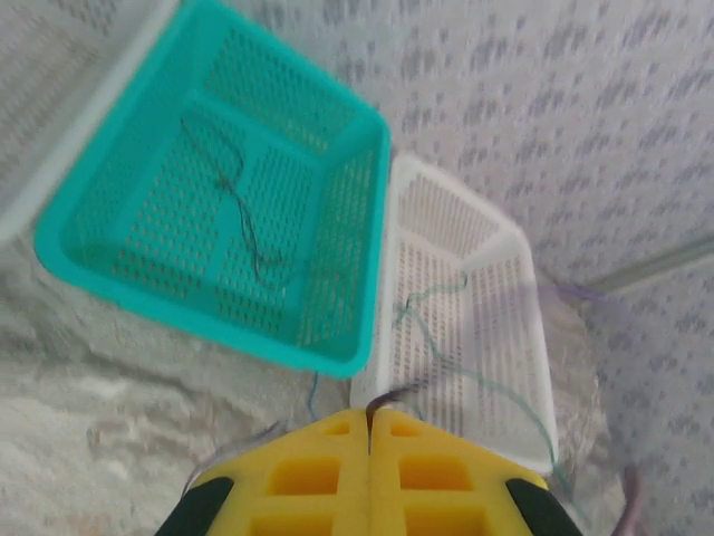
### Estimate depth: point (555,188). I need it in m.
Approx. 0.722 m.

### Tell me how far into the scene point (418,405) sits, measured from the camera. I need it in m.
Approx. 0.529 m.

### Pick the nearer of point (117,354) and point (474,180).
Point (117,354).

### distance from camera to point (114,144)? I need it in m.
Approx. 0.328 m.

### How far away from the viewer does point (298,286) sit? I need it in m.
Approx. 0.492 m.

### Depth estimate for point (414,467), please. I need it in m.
Approx. 0.071 m.

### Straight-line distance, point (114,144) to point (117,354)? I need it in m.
Approx. 0.169 m.

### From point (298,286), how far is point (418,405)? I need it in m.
Approx. 0.206 m.

